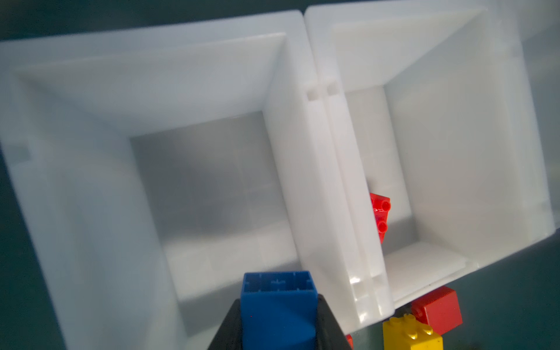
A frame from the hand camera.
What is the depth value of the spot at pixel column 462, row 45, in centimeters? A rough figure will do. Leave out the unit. 12
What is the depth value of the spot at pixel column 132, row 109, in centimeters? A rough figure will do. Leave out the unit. 11
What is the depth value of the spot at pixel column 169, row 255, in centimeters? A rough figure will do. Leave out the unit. 15
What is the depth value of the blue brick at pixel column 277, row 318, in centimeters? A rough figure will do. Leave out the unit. 8
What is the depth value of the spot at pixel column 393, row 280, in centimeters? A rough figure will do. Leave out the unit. 16
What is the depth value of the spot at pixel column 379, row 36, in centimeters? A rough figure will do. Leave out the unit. 11
